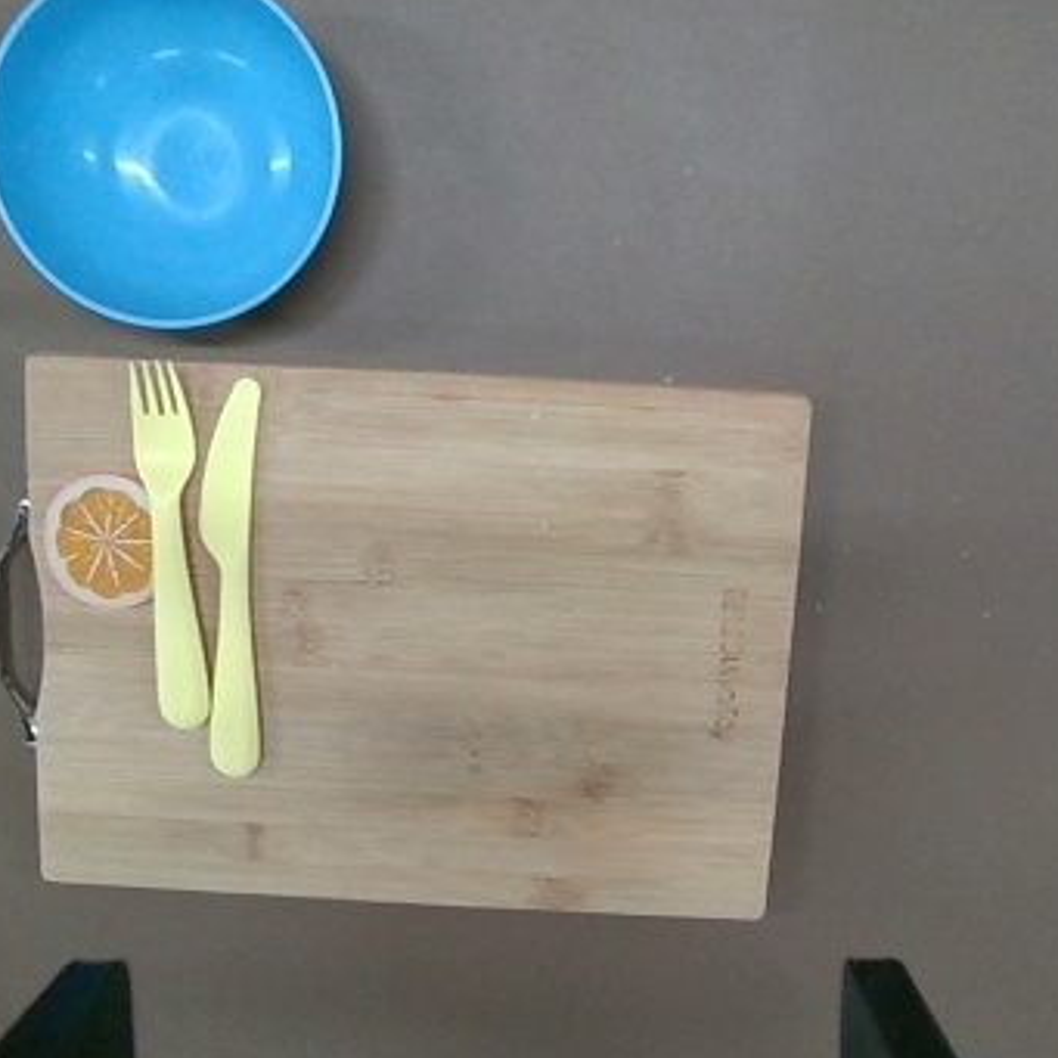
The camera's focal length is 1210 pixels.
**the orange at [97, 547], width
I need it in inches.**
1.8

